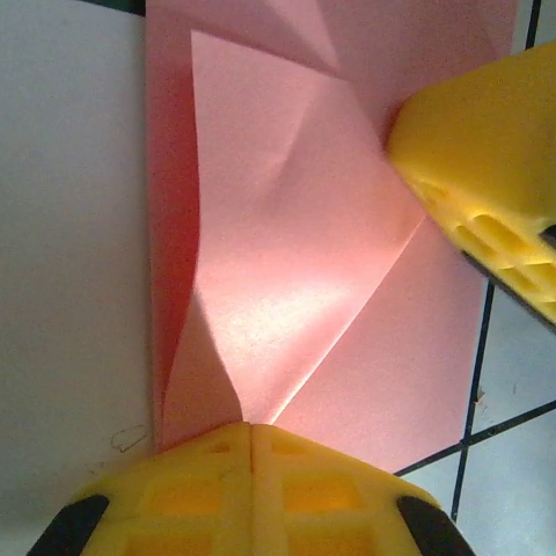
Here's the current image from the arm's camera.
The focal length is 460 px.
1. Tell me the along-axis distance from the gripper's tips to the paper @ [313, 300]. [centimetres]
1.5
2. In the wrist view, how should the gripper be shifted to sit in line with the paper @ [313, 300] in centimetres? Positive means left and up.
(-1.4, 2.6)
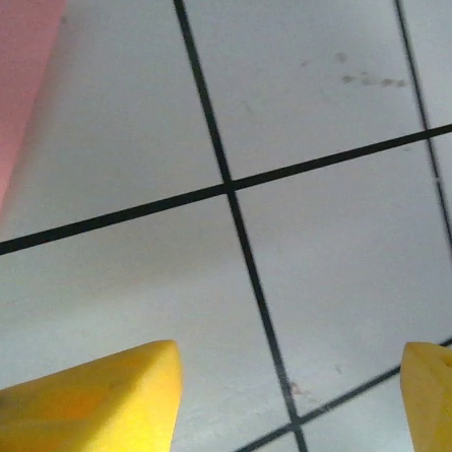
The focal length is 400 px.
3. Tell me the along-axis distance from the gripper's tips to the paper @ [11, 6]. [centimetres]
7.4
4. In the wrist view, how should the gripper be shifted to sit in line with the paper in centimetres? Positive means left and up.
(8.9, 7.5)
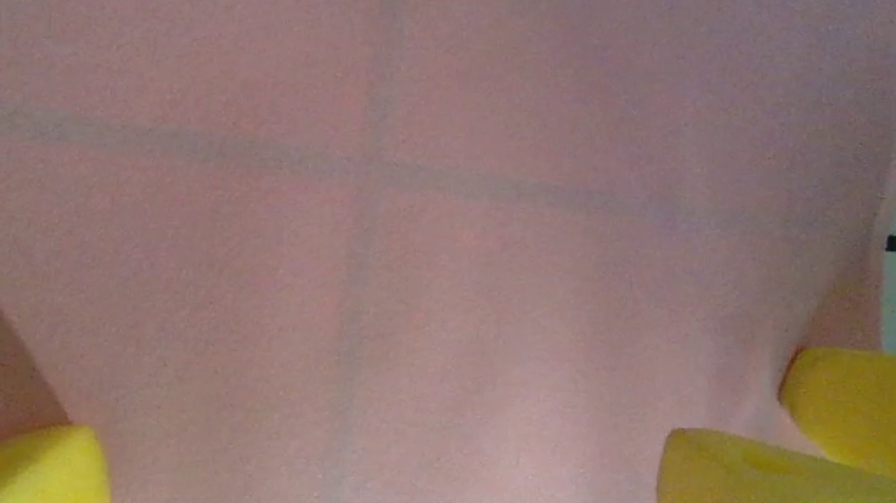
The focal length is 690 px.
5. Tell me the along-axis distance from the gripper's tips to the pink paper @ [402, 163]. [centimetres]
3.3
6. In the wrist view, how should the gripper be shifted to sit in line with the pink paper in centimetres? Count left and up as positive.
(-0.4, 3.0)
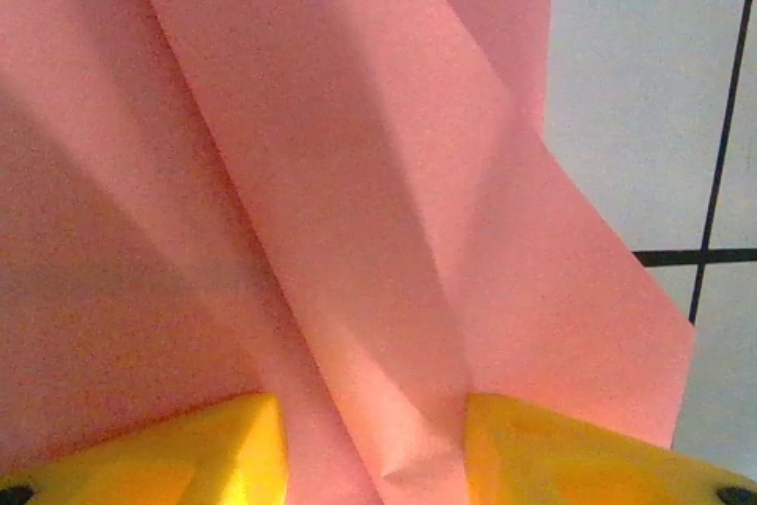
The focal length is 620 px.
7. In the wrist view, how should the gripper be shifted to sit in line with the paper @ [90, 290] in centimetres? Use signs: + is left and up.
(3.4, 2.8)
